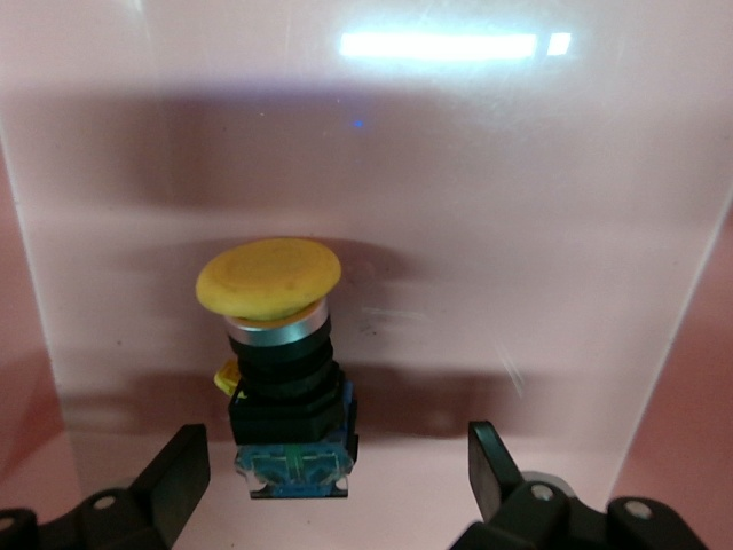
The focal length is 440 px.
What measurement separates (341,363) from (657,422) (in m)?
0.11

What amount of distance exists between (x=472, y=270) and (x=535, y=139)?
0.04 metres

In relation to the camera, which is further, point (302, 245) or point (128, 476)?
point (128, 476)

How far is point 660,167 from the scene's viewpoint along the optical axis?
126 millimetres

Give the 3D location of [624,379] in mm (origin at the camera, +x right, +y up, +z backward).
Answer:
(89, -36, -153)

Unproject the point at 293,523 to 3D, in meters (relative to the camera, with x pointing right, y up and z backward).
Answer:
(-0.032, -0.105, -0.188)

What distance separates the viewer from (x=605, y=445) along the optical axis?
165mm

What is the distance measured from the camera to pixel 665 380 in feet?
0.49

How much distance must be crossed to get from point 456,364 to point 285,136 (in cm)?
9.3

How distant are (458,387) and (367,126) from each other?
0.308 ft

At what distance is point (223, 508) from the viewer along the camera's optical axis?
18.6 cm

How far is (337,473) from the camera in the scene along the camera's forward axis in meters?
0.14

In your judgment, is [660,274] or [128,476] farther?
[128,476]

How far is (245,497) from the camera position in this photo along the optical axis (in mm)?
183

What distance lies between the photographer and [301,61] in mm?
118

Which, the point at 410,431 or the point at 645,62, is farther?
the point at 410,431

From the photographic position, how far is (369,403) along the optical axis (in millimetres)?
162

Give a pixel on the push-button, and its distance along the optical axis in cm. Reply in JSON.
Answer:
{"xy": [282, 366], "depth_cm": 12.4}
